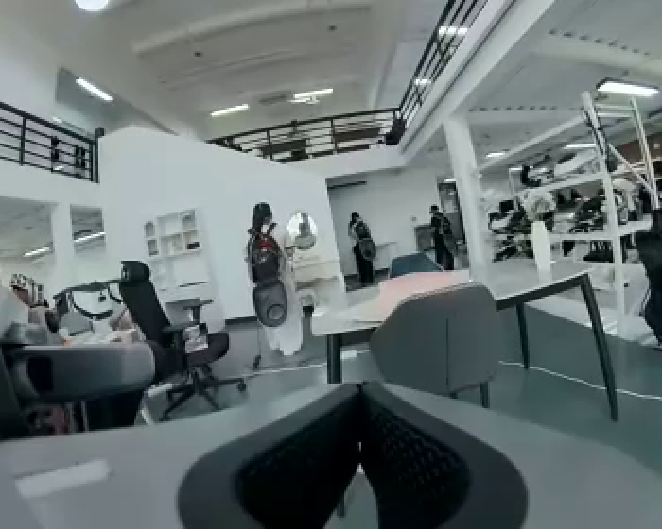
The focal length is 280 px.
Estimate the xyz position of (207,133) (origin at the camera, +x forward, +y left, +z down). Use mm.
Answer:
(8424, 4071, -4158)

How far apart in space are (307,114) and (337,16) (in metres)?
3.30

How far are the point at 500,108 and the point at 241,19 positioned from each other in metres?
5.72

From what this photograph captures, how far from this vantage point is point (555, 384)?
1275 millimetres

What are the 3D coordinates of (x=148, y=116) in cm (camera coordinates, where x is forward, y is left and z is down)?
(631.7, 482.9, -373.5)

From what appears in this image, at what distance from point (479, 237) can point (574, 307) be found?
1.43m

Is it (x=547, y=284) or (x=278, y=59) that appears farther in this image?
(x=278, y=59)

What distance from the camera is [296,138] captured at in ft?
19.43

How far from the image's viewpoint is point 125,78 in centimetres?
517.1

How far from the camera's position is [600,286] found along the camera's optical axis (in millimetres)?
1584

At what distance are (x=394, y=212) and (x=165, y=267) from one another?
472.5 centimetres

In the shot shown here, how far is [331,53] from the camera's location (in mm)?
6643

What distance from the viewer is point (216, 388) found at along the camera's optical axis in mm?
2270

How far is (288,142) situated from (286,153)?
261 millimetres

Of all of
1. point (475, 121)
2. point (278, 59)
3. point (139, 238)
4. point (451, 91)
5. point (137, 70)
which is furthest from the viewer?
point (278, 59)

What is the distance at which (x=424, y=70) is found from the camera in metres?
4.25

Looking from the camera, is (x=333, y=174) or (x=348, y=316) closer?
(x=348, y=316)

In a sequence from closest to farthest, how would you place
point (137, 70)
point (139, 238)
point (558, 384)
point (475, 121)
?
point (558, 384) → point (475, 121) → point (139, 238) → point (137, 70)

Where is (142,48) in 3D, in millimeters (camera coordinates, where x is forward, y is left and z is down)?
(5073, 4554, -4909)

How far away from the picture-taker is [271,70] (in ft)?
23.09

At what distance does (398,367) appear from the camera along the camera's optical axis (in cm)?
88.0

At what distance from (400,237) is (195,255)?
4.26m

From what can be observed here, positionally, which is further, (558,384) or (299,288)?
(299,288)
